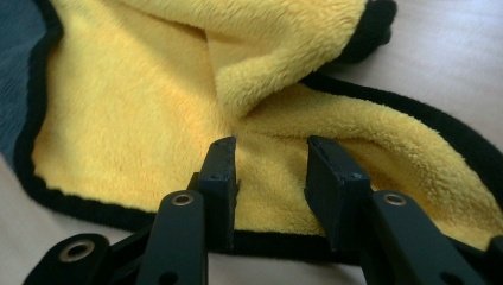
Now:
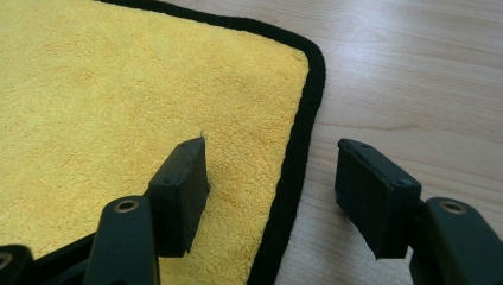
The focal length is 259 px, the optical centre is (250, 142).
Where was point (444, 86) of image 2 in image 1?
out of view
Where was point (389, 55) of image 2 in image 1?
out of view
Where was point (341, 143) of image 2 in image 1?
on the gripper
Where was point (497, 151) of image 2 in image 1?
out of view
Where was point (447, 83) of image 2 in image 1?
out of view
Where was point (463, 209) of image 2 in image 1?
on the gripper
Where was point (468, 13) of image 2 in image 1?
out of view
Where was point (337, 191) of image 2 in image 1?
on the gripper
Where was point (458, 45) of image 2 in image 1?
out of view
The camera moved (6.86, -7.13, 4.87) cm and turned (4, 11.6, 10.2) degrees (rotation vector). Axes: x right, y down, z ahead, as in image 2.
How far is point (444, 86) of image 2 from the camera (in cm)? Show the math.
Match in image 1: out of view, so can't triangulate
Estimated depth ≈ 13.8 cm
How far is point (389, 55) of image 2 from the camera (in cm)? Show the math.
Match in image 1: out of view, so can't triangulate
Estimated depth ≈ 15.1 cm
